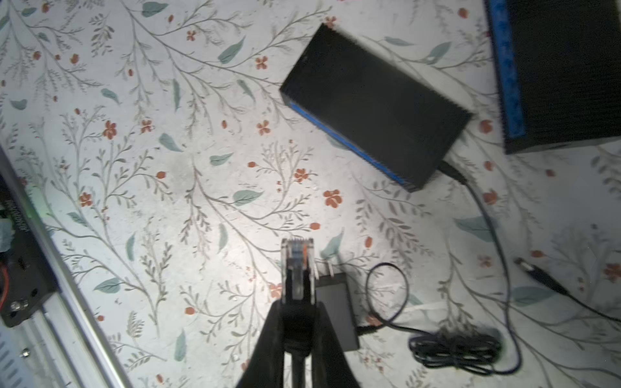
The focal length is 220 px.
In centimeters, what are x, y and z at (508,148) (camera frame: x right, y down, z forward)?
(17.0, -3.1, 17.6)

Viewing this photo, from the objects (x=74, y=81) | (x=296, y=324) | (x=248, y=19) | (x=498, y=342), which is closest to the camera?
(x=296, y=324)

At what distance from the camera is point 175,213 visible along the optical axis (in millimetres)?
225

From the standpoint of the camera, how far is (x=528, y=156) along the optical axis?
17.8cm

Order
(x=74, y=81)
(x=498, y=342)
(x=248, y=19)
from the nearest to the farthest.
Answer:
(x=498, y=342) → (x=248, y=19) → (x=74, y=81)

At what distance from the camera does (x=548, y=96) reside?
6.15 inches

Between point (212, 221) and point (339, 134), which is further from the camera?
point (212, 221)

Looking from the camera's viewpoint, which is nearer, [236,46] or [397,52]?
[397,52]

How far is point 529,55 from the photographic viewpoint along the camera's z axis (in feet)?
0.520

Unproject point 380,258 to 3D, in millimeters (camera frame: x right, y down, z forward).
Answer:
(71, 57, 191)

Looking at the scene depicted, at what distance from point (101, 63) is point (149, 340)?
0.958ft

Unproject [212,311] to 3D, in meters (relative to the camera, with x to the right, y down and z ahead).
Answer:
(-0.084, 0.112, 0.212)

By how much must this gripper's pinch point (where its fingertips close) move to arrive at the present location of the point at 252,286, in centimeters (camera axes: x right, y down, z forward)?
(-4.4, 3.7, 11.3)

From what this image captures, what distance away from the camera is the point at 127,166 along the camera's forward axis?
0.237m

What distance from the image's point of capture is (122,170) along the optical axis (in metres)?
0.238

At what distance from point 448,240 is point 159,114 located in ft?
0.997

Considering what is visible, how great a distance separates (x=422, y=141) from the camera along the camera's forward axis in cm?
16.6

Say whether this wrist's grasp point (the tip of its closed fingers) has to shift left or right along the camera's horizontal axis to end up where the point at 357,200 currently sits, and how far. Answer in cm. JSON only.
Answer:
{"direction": "right", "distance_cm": 5.4}

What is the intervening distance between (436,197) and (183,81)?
27.0 centimetres

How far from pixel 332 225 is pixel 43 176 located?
33.7cm

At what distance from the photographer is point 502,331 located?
0.569 feet

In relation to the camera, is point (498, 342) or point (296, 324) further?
point (498, 342)

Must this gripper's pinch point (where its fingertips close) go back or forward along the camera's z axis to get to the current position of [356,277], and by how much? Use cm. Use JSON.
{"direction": "forward", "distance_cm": 9.9}

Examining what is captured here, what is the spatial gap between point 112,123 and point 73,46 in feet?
0.359

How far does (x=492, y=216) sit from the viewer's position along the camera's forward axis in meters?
0.179

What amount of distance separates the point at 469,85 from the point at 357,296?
198mm

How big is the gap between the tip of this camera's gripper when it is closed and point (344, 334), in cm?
9.8
